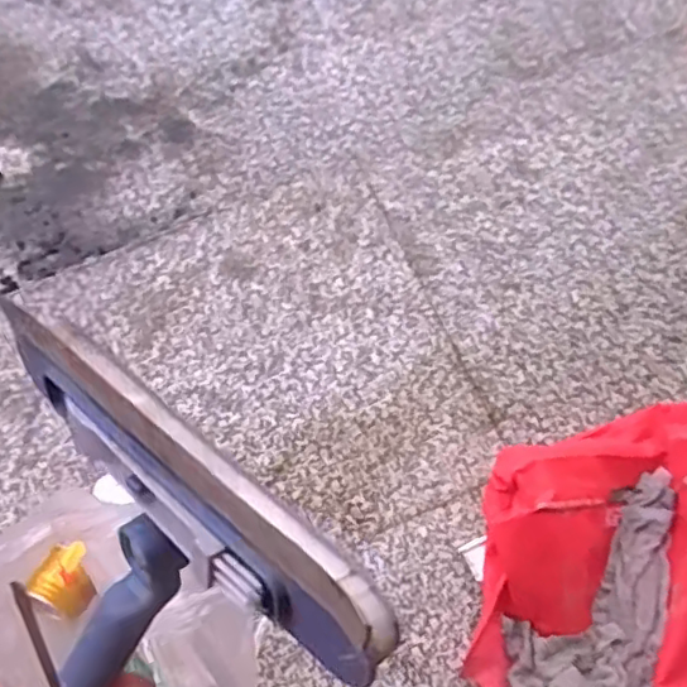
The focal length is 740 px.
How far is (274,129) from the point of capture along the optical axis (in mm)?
1393

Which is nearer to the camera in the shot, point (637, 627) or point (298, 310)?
point (637, 627)

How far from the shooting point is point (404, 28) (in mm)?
1502

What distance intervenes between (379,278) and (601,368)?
385 mm

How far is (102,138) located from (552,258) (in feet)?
2.685

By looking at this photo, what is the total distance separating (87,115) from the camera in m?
1.368

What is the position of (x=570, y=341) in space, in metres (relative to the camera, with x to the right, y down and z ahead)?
(0.365, -0.002, 1.187)

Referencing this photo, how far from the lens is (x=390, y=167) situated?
1.312 m

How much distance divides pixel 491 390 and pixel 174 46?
0.889 m

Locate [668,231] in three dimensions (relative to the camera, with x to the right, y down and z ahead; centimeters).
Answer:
(55.3, -18.8, 126.0)

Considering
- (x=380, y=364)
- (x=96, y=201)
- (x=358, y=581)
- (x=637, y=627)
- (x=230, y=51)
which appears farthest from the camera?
(x=230, y=51)

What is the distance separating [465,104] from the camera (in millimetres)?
1400

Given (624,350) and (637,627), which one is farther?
(624,350)

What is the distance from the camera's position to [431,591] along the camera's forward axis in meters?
1.049

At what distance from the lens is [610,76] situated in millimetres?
1387

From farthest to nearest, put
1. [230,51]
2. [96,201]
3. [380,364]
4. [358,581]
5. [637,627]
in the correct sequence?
[230,51], [96,201], [380,364], [637,627], [358,581]

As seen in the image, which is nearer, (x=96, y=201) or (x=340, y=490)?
(x=340, y=490)

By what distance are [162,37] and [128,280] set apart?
0.536 metres

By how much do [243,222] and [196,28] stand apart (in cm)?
46.8

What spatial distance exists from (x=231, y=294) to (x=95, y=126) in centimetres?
43.0

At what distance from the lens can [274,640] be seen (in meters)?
1.032

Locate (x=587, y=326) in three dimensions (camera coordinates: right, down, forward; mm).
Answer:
(396, -27, 1195)

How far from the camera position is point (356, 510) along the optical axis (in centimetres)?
109.3
